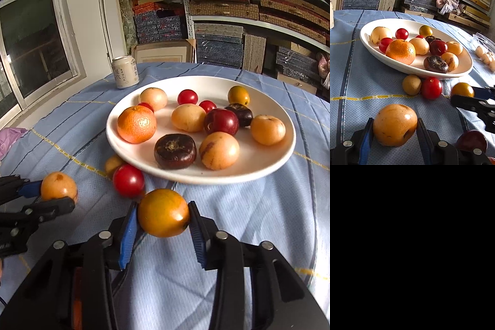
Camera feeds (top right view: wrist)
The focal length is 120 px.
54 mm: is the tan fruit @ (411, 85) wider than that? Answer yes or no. no
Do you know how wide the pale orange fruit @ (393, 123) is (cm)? 3.9 cm
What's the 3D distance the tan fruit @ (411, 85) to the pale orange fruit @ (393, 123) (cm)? 7.5 cm
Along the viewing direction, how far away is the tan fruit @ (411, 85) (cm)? 15.8 cm
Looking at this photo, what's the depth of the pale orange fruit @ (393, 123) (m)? 0.095 m
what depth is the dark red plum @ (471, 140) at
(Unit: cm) 10.6 cm
